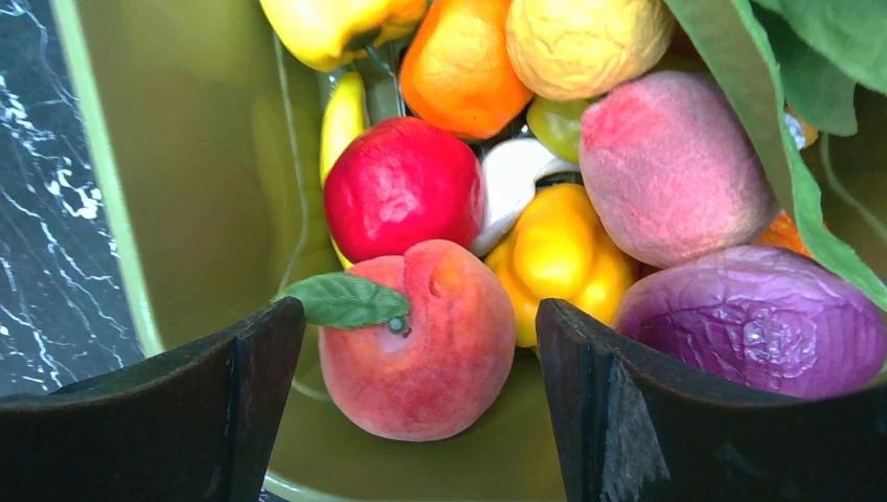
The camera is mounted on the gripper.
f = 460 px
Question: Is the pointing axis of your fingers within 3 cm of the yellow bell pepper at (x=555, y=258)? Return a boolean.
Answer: False

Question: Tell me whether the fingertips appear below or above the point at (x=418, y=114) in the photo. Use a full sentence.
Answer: The fingertips appear below the point at (x=418, y=114) in the photo.

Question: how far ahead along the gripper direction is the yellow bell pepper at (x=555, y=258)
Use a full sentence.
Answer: The approach-axis offset between the TCP and the yellow bell pepper at (x=555, y=258) is 3.1 cm.

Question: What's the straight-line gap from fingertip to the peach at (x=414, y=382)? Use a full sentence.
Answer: Measured at the fingertips, my distance to the peach at (x=414, y=382) is 2.4 cm.

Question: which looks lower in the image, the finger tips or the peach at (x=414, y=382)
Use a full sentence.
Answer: In the image, the peach at (x=414, y=382) appears lower than the finger tips.

